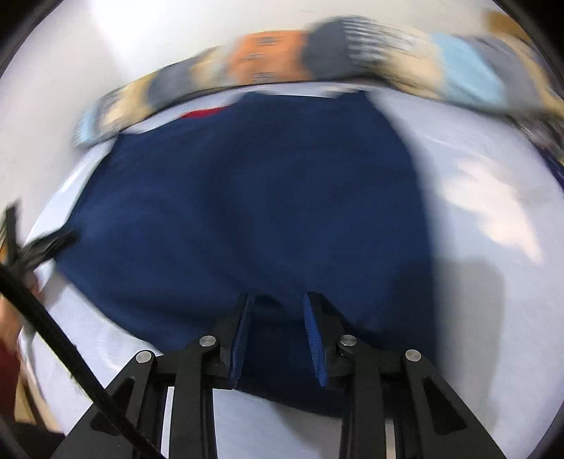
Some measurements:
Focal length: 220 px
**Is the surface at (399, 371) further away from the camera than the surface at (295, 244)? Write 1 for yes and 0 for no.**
0

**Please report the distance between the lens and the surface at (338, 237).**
139 millimetres.

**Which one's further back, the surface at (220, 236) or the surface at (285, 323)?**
The surface at (220, 236).

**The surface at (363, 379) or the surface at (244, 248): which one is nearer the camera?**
The surface at (363, 379).

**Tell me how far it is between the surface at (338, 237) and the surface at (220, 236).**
81 millimetres.

